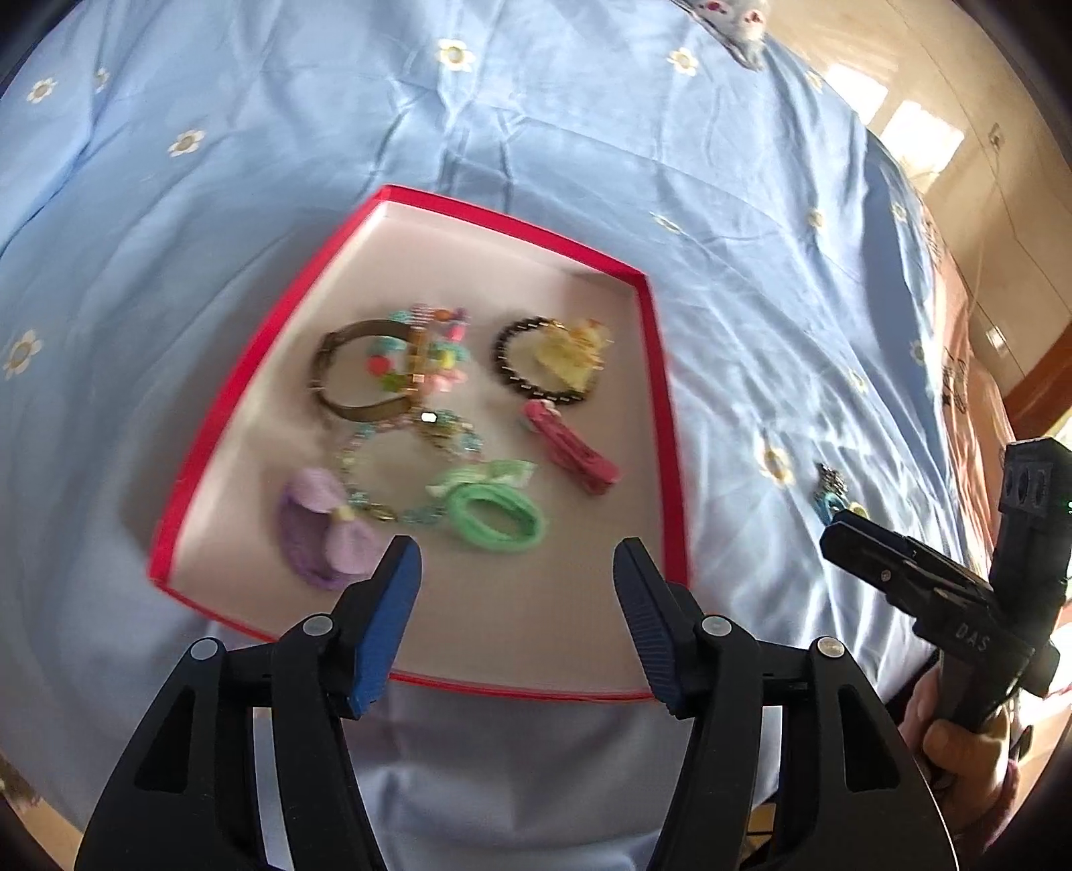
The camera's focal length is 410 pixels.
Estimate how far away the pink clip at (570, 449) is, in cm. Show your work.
Real size ≈ 5.8 cm
Edge pixels: (524, 405), (609, 487)
Size in pixels = √((609 - 524)² + (487 - 405)²) = 118 px
Depth = focal length · real size / size in pixels = 410 · 5.8 / 118 = 20.2 cm
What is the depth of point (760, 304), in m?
0.372
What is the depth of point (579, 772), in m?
0.123
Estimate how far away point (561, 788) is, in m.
0.118
